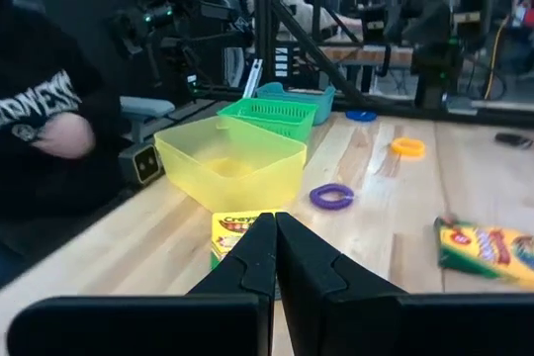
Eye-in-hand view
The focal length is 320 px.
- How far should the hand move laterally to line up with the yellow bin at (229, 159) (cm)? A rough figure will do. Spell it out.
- four centimetres to the left
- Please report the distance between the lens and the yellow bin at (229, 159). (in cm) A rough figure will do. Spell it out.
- fifty-one centimetres
